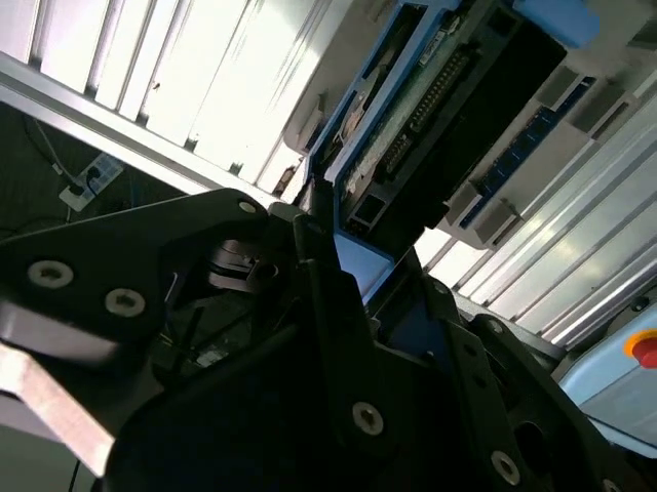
- If I'm looking through this camera, how far away is the surface at (243, 52) (cm)?
- It's about 28.9 cm away.
- farther from camera: the circuit-board underside at (425, 114) or the surface at (159, 69)?
- The surface at (159, 69) is further away.
- Say whether the surface at (416, 324) is located less than 20 cm from the camera that shot this.
- Yes
